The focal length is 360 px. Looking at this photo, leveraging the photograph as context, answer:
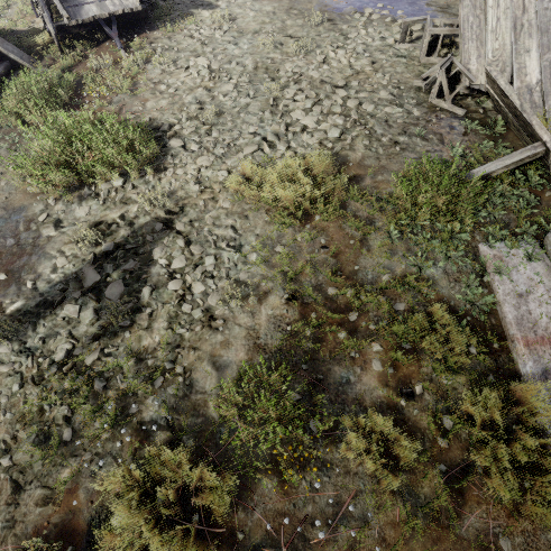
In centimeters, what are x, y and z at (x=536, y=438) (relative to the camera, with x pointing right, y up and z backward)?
(242, -151, -323)

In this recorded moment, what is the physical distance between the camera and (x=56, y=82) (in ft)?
22.9

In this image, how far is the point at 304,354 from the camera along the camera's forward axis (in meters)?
3.77

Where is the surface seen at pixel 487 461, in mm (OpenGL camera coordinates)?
(1871, -1647, -3073)

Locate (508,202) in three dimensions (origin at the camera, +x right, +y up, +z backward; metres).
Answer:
(3.00, 0.93, -4.60)

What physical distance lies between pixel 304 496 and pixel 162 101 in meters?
6.66

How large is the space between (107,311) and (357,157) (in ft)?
13.3

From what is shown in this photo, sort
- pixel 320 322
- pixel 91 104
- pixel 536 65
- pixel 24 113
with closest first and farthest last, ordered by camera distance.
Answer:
pixel 320 322 → pixel 536 65 → pixel 24 113 → pixel 91 104

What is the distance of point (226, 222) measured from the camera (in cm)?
487

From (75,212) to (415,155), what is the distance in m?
5.01

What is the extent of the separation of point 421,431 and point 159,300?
3130 mm

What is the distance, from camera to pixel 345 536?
9.95ft

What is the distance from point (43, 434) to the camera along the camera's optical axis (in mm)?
3453

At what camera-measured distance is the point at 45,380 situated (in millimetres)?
3768

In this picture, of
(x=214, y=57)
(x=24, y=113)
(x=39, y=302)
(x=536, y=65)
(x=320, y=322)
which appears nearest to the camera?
(x=320, y=322)

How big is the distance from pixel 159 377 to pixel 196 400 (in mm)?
469

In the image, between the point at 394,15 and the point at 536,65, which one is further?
the point at 394,15

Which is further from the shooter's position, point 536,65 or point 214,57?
point 214,57

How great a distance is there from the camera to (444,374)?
3541 millimetres

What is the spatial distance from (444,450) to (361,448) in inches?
32.6

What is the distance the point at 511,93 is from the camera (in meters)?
5.03

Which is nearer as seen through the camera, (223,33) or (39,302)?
(39,302)

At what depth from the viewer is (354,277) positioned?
4.25 metres
